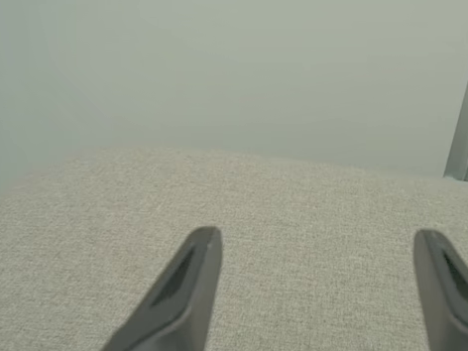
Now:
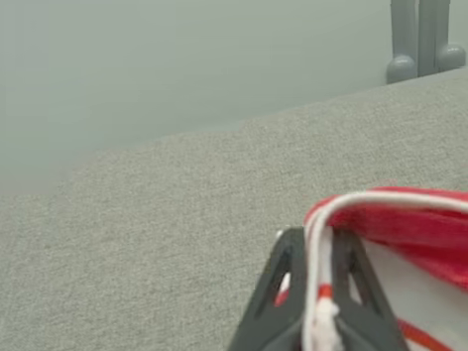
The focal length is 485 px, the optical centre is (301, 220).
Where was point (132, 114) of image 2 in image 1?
[235, 146]
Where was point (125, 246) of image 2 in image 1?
[240, 195]
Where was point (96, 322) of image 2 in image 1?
[217, 222]
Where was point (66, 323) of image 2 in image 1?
[199, 218]
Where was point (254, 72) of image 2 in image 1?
[335, 148]
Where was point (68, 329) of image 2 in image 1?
[200, 220]
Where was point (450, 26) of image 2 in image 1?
out of view
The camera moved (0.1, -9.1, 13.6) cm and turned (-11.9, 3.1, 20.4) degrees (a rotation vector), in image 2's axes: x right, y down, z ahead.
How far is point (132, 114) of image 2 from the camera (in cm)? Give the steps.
Same point in image 1: (235, 146)
Lens distortion: small
Without the rotation = (235, 146) rotated by (11.9, -3.1, -20.4) degrees = (163, 74)
Disparity in y = 74 - 114 = -40 px
Pixels from centre = 74 - 220 = -146 px
Depth = (focal length * move down - pixels from centre * move ahead) / disparity = (485 * (-9.1) - (-146) * 13.6) / (-40) = (-4413.5 - (-1985.6)) / (-40) = -2427.9 / (-40) = 60.7 cm
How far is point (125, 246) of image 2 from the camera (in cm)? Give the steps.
Same point in image 1: (240, 195)
Lens distortion: small
Without the rotation = (240, 195) rotated by (11.9, -3.1, -20.4) degrees = (188, 122)
Disparity in y = 122 - 246 = -124 px
Pixels from centre = 122 - 220 = -98 px
Depth = (focal length * move down - pixels from centre * move ahead) / disparity = (485 * (-9.1) - (-98) * 13.6) / (-124) = (-4413.5 - (-1332.8)) / (-124) = -3080.7 / (-124) = 24.8 cm
